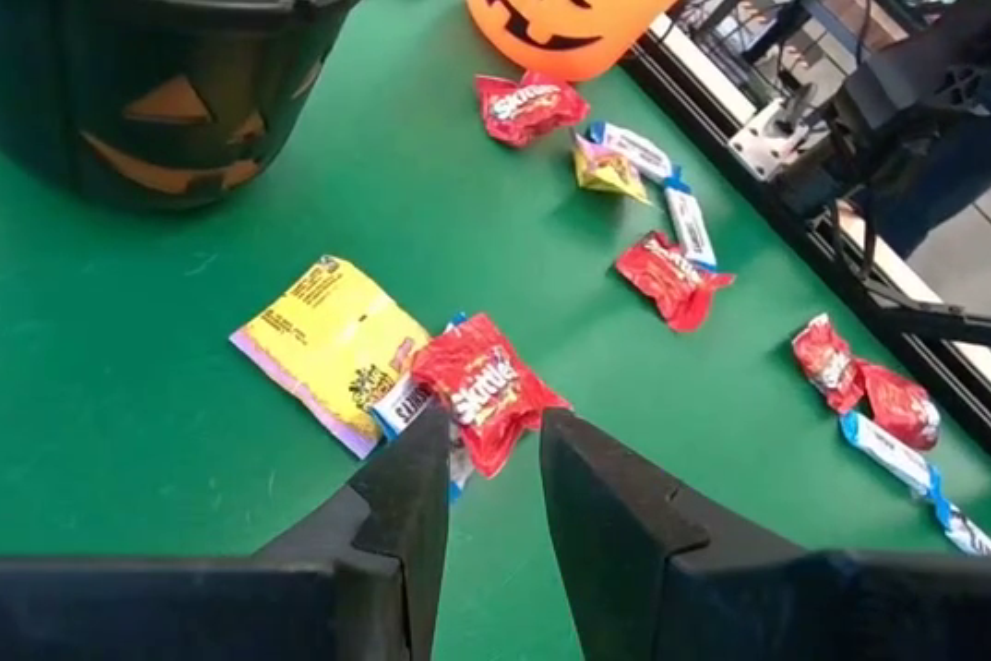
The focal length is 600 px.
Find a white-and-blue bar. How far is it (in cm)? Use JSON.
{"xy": [399, 407], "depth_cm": 28.2}
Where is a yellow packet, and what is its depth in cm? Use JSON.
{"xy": [329, 338], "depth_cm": 28.9}
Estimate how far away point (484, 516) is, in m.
0.29
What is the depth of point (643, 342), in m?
0.41
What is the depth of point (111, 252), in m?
0.27
